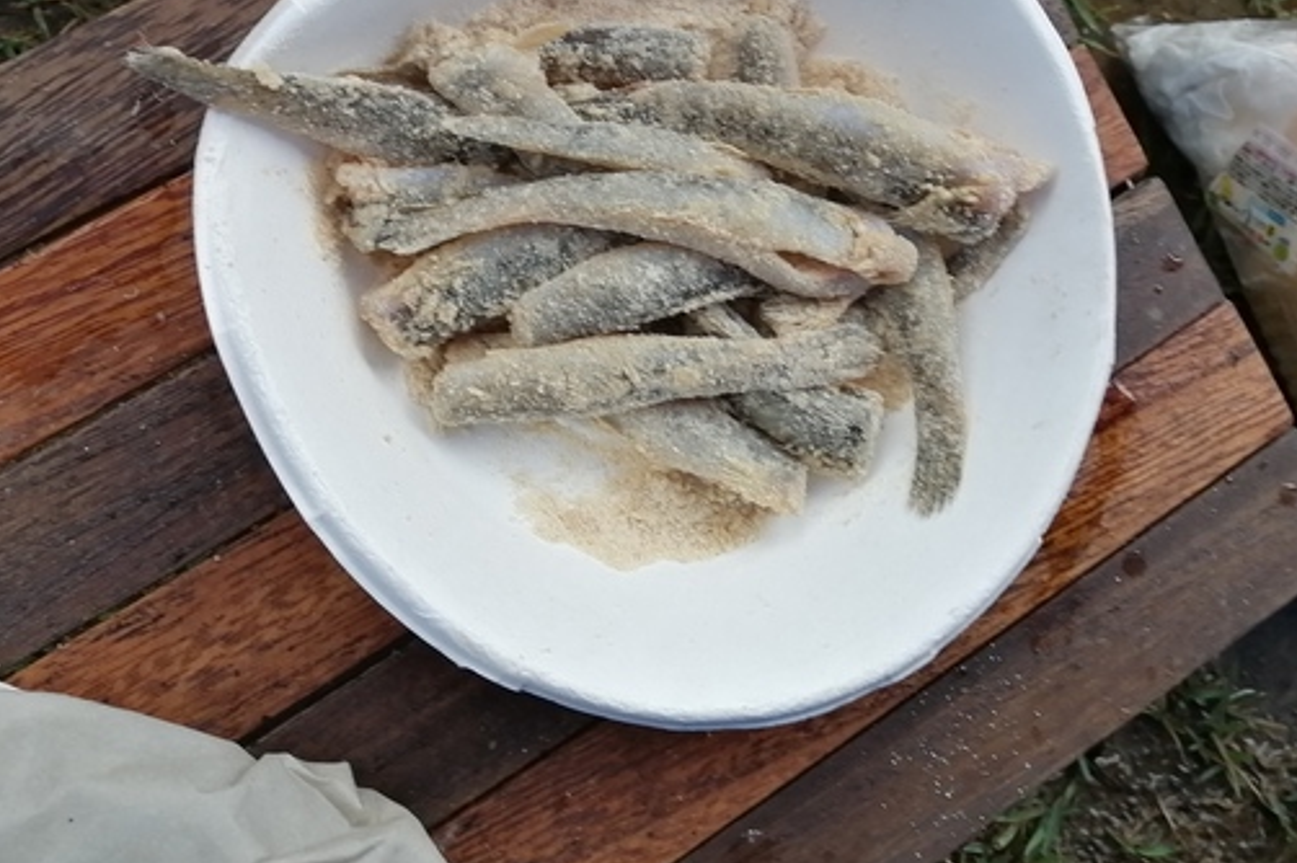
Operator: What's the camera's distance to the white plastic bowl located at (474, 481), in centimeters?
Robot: 39.3cm
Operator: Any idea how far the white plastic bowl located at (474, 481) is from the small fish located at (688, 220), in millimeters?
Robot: 72mm
